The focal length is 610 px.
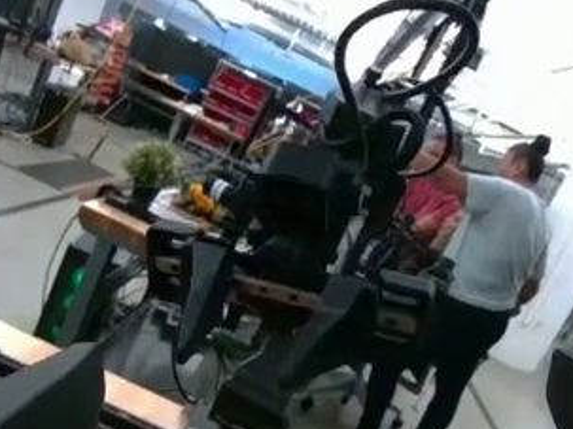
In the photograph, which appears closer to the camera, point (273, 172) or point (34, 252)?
point (273, 172)

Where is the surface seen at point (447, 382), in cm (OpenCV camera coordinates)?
(70.8, 74.3, 264.8)

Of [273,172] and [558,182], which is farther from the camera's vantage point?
[558,182]

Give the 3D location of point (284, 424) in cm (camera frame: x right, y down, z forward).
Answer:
(-0.2, 23.8, 67.7)

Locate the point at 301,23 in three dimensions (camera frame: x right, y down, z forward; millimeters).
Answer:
(129, -1644, 5474)

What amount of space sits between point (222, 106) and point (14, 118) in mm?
1912

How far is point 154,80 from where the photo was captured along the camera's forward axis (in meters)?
5.615

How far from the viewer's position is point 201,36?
222.11 inches

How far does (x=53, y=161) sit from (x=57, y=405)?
5783mm

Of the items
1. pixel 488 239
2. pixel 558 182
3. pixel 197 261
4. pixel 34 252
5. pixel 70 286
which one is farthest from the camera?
pixel 558 182

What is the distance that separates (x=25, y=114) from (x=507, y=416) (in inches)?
187.14

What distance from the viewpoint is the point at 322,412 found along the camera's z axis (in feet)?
10.148

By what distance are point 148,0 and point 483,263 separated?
14.195 feet

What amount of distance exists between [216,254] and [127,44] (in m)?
5.536

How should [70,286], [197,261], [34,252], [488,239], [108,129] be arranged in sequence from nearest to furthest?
[197,261]
[70,286]
[488,239]
[34,252]
[108,129]

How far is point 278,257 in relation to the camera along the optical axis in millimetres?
397

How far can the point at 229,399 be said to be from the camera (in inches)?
26.78

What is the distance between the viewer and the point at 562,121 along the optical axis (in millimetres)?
5122

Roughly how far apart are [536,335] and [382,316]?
5.140 meters

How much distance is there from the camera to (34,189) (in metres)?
4.490

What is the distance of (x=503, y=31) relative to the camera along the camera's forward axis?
16.910 feet

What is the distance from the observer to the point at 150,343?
270.0cm

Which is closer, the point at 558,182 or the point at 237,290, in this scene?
the point at 237,290
